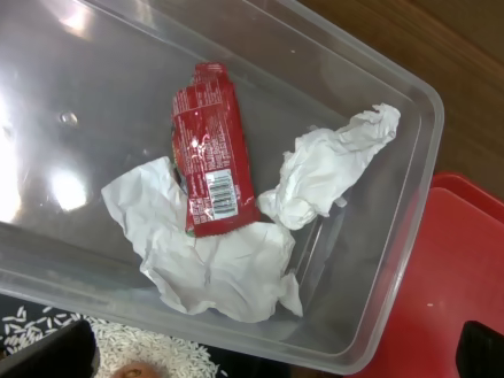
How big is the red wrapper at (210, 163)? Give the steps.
Real span ≈ 11.3 cm
Endpoints: (194, 74), (224, 232)
Span in the image = √((224 - 194)² + (232 - 74)²) = 161 px
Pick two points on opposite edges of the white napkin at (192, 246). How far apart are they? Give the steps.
Real span ≈ 16.3 cm
Endpoints: (102, 192), (301, 312)
Span in the image = √((301 - 102)² + (312 - 192)²) = 232 px
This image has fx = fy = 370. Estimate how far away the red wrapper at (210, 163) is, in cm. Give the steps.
Depth = focal length · real span / span in the image = 370 · 11.3 / 161 = 26.0 cm
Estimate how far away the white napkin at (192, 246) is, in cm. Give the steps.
Depth = focal length · real span / span in the image = 370 · 16.3 / 232 = 26.0 cm
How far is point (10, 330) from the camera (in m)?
0.239
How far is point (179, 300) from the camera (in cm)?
22.7
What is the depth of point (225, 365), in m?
0.290
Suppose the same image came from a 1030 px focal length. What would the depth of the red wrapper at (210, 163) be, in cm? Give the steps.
Depth = focal length · real span / span in the image = 1030 · 11.3 / 161 = 72.3 cm
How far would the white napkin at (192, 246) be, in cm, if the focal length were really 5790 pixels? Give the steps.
Depth = focal length · real span / span in the image = 5790 · 16.3 / 232 = 406.8 cm
